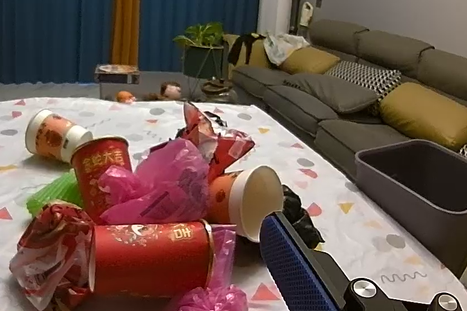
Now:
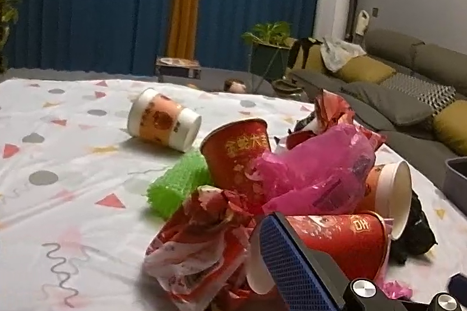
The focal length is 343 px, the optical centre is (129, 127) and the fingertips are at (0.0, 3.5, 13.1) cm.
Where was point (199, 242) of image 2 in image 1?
[41, 248]
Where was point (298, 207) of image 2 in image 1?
[127, 216]
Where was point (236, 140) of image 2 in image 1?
[91, 157]
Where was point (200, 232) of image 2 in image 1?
[38, 239]
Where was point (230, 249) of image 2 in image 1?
[70, 253]
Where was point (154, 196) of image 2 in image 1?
[31, 208]
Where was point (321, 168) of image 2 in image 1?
[157, 181]
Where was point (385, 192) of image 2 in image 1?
[237, 198]
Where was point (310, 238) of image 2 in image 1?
[122, 246]
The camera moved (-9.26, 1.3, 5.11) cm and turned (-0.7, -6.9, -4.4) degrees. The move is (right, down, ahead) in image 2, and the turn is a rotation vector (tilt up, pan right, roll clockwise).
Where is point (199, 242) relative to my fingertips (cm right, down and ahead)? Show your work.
Same point in image 1: (41, 248)
Lens distortion: too large to triangulate
Depth by eye ≈ 21.7 cm
Right of the camera ≈ 4.7 cm
Down from the camera ≈ 7.8 cm
Offset = (right, down, depth) - fingertips = (4.7, 7.8, 21.7) - (0.0, 3.5, 13.1) = (4.7, 4.3, 8.6) cm
Between the fingers? no
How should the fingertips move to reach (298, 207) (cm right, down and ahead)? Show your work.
Same point in image 1: (127, 216)
Lens distortion: too large to triangulate
Depth by eye ≈ 22.2 cm
Right of the camera ≈ 12.3 cm
Down from the camera ≈ 5.8 cm
Offset = (right, down, depth) - fingertips = (12.3, 5.8, 22.2) - (0.0, 3.5, 13.1) = (12.3, 2.3, 9.1) cm
Between the fingers? no
